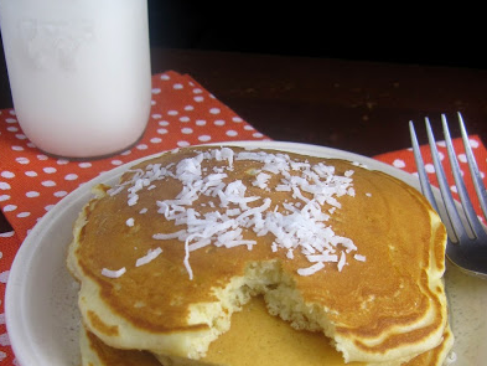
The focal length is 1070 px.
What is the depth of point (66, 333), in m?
0.365
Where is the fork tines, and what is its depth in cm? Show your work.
Pixel: (449, 205)
Edge pixels: (425, 118), (478, 236)
Size in the image = sqrt((478 - 425)**2 + (236 - 118)**2) = 129 px
Real size ~ 5.0 cm
Distance = focal length * real size / size in the image = 1070 * 5.0 / 129 = 41.5 cm
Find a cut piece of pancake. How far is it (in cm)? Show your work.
Pixel: (265, 251)
Edge pixels: (72, 243), (444, 262)
Size in the image = sqrt((444 - 72)**2 + (262 - 243)**2) = 372 px
Real size ~ 12.3 cm
Distance = focal length * real size / size in the image = 1070 * 12.3 / 372 = 35.4 cm
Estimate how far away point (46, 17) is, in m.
0.467
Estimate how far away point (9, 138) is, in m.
0.526
